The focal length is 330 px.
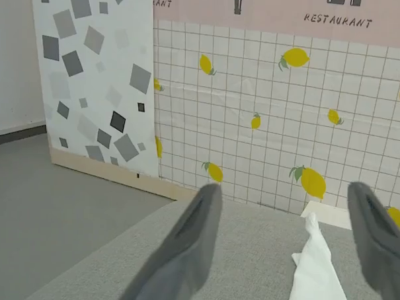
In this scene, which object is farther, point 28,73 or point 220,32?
point 28,73

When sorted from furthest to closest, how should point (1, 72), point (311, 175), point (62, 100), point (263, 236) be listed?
point (1, 72), point (62, 100), point (311, 175), point (263, 236)

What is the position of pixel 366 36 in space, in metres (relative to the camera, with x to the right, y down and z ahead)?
(0.422, -0.296, 0.785)

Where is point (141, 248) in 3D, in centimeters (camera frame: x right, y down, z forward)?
(-6.9, 11.9, 40.7)

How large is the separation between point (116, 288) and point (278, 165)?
758 millimetres

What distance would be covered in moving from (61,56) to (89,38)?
6.71 inches

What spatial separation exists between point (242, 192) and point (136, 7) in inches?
26.97

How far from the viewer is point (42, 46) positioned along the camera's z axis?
4.518 ft

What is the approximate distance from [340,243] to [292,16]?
2.247ft

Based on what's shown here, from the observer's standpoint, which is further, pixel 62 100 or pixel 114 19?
pixel 62 100

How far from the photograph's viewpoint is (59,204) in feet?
4.239

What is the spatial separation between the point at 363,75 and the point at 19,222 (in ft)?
3.829

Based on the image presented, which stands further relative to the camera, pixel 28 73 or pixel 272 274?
pixel 28 73

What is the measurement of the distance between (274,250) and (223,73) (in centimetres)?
73.4

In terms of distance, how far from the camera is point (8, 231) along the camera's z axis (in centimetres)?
113.9

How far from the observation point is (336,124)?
88.2 cm

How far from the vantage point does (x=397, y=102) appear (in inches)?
30.78

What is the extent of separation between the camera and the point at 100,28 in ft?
4.005

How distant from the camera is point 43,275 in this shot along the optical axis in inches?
36.76

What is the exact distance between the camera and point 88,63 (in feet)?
4.260

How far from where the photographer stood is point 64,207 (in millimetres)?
1272

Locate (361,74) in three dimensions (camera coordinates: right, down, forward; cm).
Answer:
(42.6, -20.6, 81.4)

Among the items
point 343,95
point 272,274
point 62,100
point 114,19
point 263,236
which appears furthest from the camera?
point 62,100
